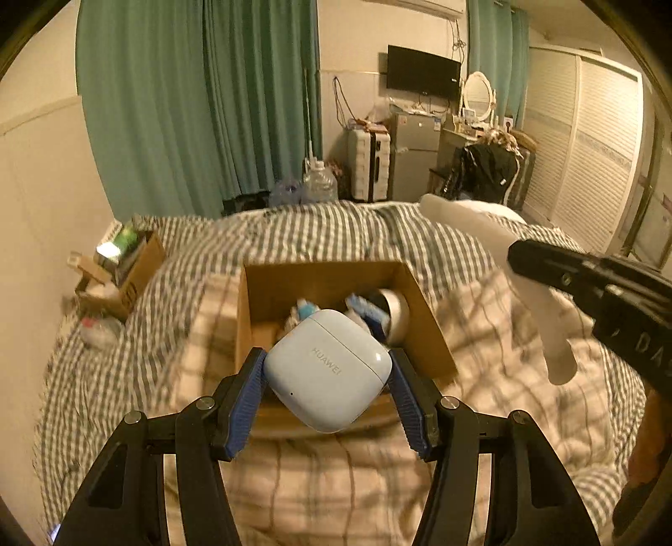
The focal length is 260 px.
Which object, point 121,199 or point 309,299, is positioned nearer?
point 309,299

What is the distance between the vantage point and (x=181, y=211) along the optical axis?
4.200 feet

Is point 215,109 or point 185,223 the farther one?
point 215,109

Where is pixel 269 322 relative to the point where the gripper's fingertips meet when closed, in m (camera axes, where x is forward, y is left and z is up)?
(0.244, 0.084, -0.016)

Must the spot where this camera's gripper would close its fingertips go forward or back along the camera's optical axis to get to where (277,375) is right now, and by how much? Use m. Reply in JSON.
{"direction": "back", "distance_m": 0.030}

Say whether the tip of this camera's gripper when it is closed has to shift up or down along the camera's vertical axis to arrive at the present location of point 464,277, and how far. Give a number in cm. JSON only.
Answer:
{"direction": "up", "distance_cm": 5.4}

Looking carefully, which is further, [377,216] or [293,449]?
[377,216]

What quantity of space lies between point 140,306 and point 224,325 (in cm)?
21.9

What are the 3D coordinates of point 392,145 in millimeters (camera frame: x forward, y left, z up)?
(1775, -524, 1125)

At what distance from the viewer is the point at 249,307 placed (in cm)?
35.1

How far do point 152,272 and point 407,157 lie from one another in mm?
1960

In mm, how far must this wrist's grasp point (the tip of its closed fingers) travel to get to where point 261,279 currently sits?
212

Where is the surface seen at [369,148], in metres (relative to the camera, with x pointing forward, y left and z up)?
(1.720, -0.324, 1.037)

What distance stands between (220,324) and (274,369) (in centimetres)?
27.2

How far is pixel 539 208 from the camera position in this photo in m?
1.900

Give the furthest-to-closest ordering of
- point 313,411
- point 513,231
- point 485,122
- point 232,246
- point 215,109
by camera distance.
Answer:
point 485,122
point 215,109
point 513,231
point 232,246
point 313,411

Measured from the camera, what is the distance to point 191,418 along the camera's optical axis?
66 mm

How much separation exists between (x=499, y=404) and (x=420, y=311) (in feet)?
0.535

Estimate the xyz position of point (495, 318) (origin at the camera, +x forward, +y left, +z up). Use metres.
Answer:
(0.344, -0.268, -0.048)

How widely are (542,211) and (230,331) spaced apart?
2.932 meters

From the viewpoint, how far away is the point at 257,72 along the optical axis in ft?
4.982

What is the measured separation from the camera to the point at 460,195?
1.346 meters

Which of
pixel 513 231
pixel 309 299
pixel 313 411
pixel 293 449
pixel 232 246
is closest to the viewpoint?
pixel 313 411

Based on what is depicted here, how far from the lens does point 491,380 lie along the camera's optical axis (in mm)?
286

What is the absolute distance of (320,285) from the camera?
0.349 m

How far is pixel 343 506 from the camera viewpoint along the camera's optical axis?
8.21 inches

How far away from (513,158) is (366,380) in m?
1.695
